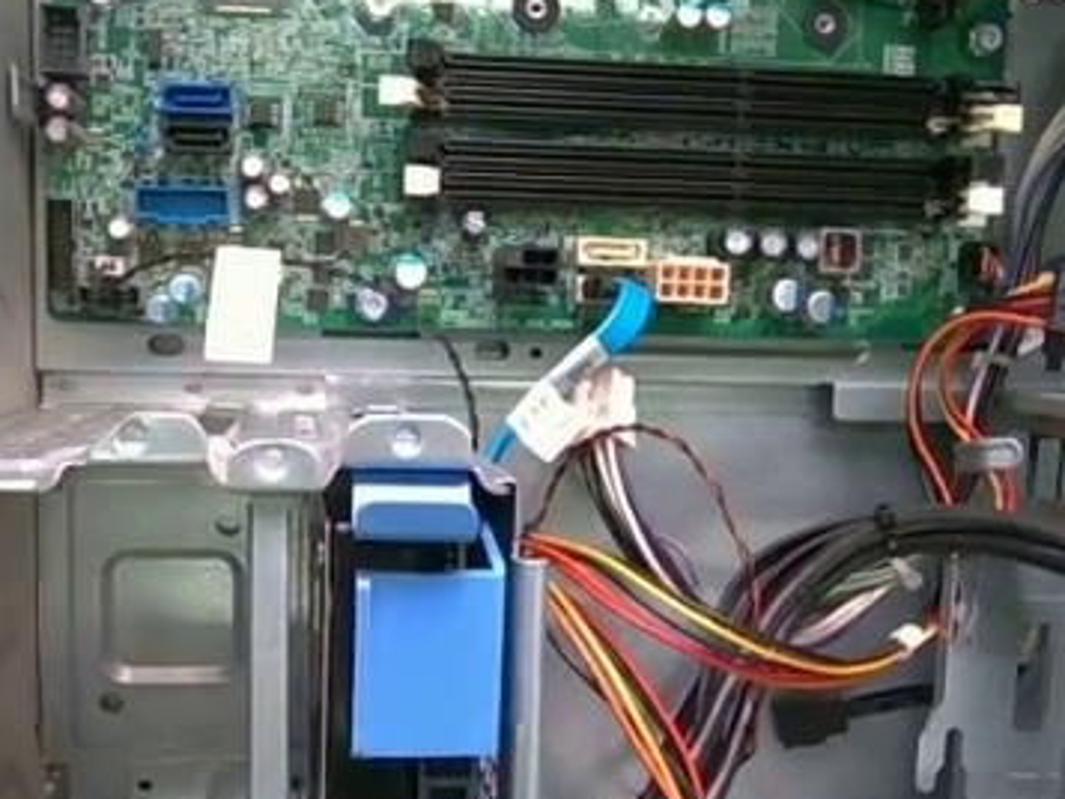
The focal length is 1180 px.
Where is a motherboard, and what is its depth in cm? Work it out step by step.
Pixel: (431, 13)
Edges: (41, 18), (1008, 34)
Apparent span = sqrt((1008 - 41)**2 + (34 - 18)**2) = 967 px
Actual span ~ 24.3 cm
Distance from the camera = focal length * actual span / apparent span = 1180 * 24.3 / 967 = 29.7 cm
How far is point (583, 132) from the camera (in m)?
0.294
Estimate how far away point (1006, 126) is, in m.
0.291
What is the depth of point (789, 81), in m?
0.297
